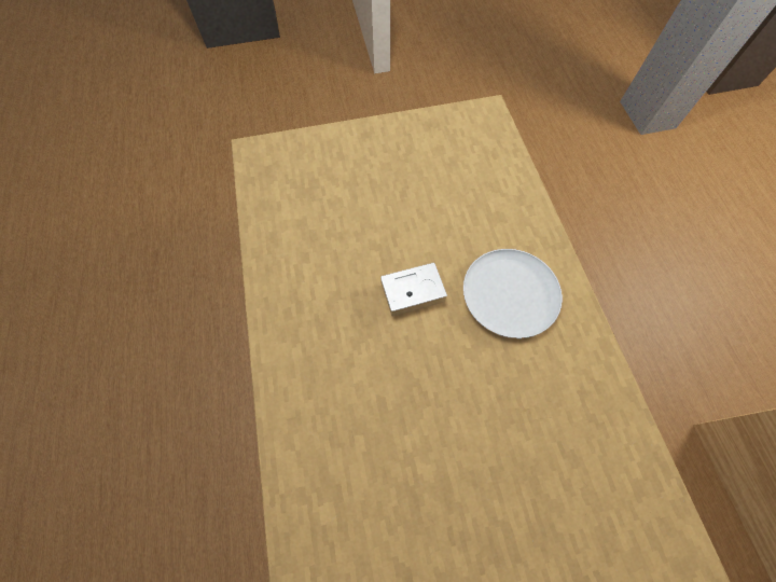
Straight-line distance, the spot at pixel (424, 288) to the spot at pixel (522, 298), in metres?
0.26
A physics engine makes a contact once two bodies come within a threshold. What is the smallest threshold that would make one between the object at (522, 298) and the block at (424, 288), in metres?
0.05
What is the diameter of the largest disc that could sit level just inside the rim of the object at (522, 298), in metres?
0.25
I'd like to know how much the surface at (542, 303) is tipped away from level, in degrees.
0
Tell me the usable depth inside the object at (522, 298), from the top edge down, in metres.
0.02
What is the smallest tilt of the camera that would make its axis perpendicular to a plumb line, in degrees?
65
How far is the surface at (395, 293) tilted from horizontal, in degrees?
0
